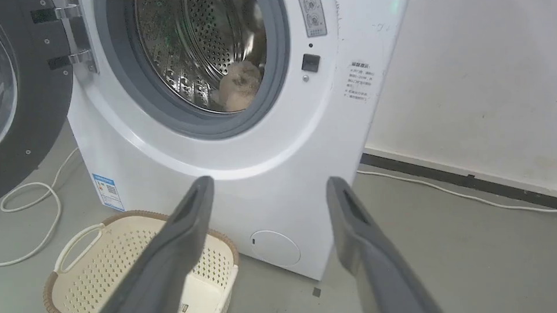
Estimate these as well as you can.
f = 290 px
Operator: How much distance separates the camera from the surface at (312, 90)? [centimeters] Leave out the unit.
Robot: 41.0
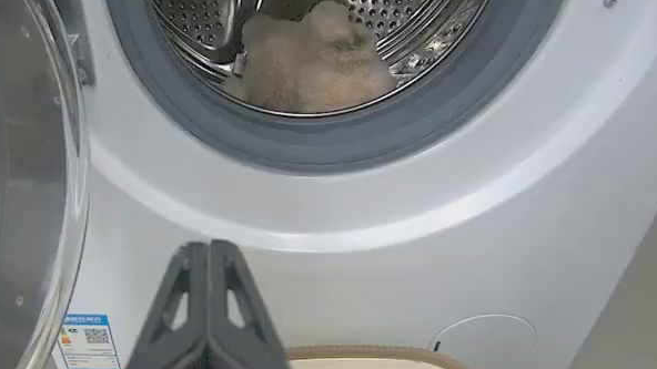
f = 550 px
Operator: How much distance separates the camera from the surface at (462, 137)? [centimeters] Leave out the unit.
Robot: 49.8
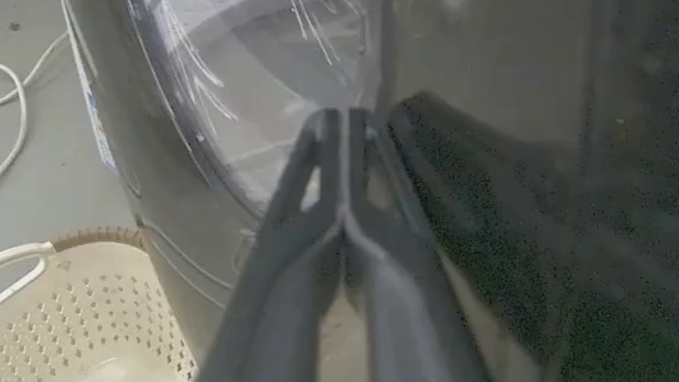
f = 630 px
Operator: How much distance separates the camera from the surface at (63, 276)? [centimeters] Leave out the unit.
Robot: 51.7
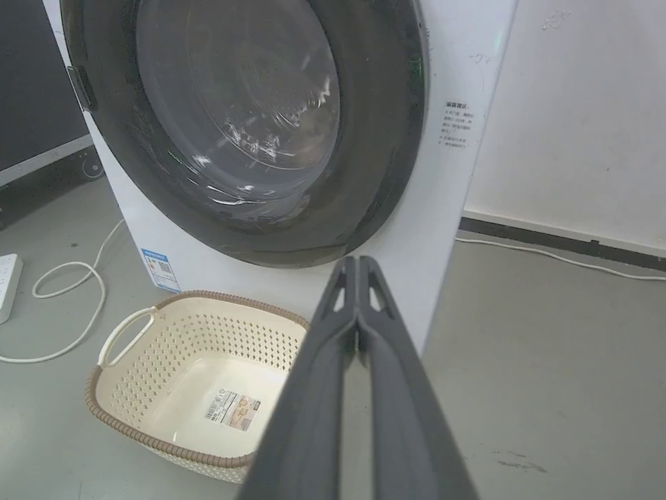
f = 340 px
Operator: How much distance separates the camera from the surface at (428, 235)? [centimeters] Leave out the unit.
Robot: 43.7
